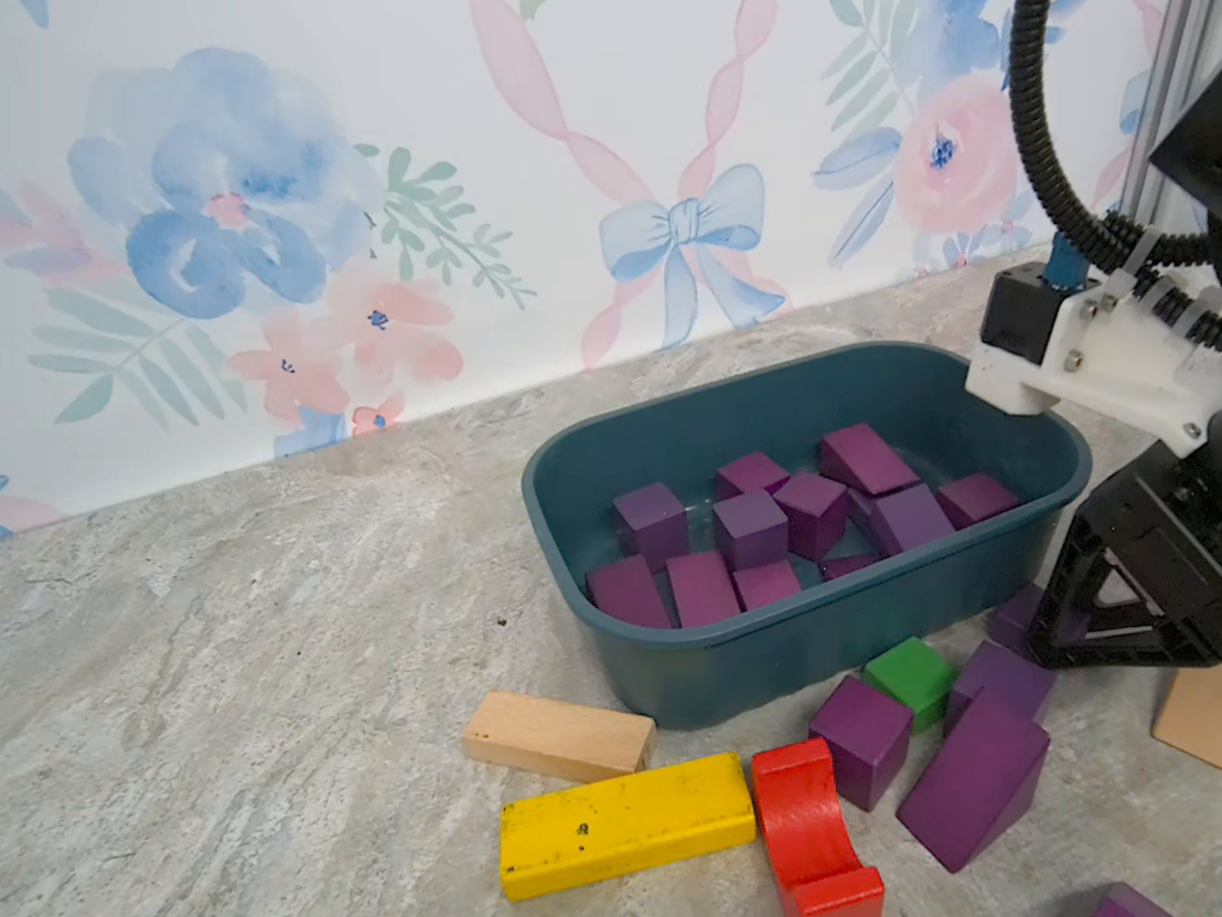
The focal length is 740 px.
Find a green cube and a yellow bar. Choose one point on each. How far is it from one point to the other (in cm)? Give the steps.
Green cube: at (914, 675), depth ≈ 30.6 cm
Yellow bar: at (635, 822), depth ≈ 26.3 cm
Offset in the image plane ≈ 11.8 cm
Depth offset = 30.6 - 26.3 = 4.3 cm
Distance = √(offset in the image plane² + depth offset²) = √(11.8² + 4.3²) = 12.6 cm
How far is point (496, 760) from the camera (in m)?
0.300
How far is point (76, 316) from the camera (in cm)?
44.2
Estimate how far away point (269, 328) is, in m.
0.489
